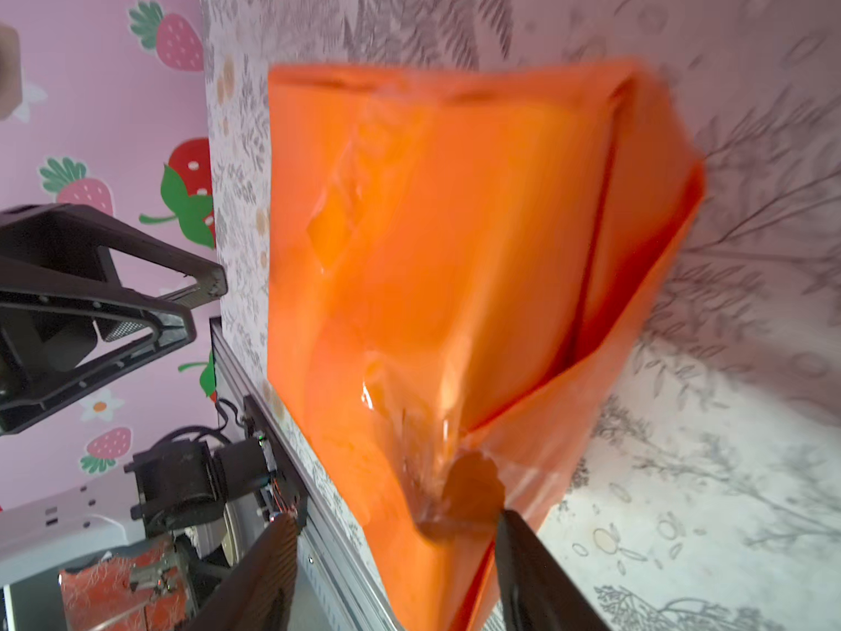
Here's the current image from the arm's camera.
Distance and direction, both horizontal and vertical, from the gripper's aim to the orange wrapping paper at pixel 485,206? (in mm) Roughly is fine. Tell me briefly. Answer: You'd go 16 mm right and 75 mm up.
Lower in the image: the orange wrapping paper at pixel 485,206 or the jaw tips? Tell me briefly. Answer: The jaw tips are lower in the image.
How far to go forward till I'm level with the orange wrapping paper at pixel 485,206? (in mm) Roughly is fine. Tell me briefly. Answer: The orange wrapping paper at pixel 485,206 is 10 mm ahead.
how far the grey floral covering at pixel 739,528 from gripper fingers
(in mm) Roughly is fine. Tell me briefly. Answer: Close to 108 mm.
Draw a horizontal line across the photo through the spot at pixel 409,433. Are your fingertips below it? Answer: Yes.
